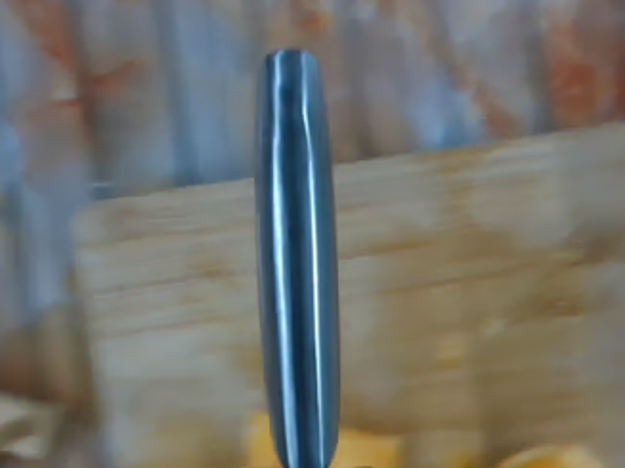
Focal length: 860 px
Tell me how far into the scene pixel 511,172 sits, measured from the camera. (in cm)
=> 36.1 centimetres
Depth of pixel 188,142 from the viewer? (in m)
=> 0.379 metres
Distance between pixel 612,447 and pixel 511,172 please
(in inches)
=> 4.8 inches
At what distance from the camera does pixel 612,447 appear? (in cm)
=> 35.8 centimetres
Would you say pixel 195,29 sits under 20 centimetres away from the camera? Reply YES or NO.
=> NO
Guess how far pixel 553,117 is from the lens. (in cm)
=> 37.5 centimetres
